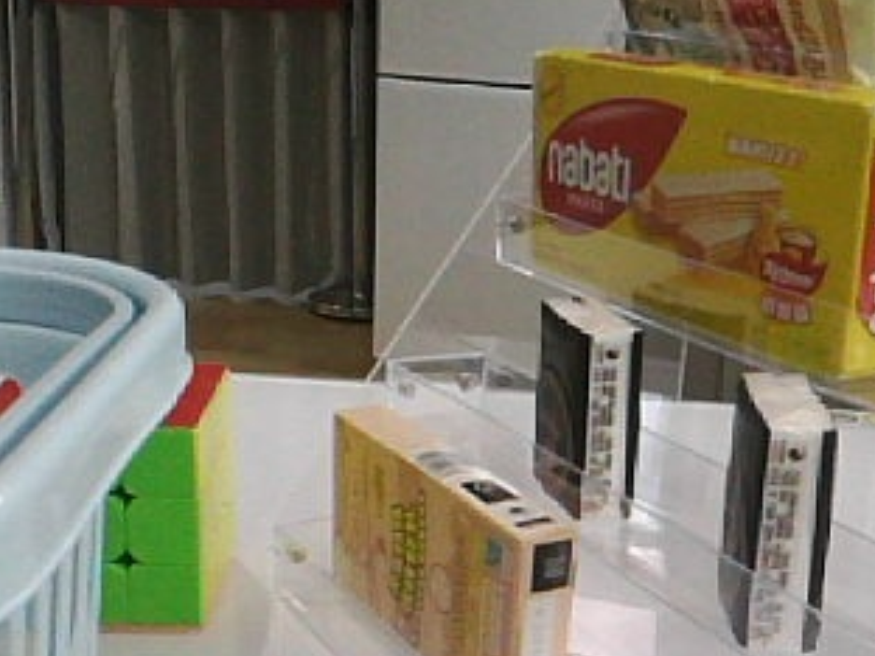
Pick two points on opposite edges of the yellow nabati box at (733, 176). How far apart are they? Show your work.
Actual span ≈ 9.4 cm
Edge pixels: (712, 338), (748, 71)
Span in the image = √((748 - 712)² + (338 - 71)²) = 269 px
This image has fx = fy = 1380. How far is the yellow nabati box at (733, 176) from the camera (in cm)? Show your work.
Distance = focal length · actual span / span in the image = 1380 · 9.4 / 269 = 48.2 cm
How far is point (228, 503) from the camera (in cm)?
62.2
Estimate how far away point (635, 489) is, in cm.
52.2
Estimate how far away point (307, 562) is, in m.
0.62
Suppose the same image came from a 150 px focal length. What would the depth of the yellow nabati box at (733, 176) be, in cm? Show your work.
Distance = focal length · actual span / span in the image = 150 · 9.4 / 269 = 5.2 cm
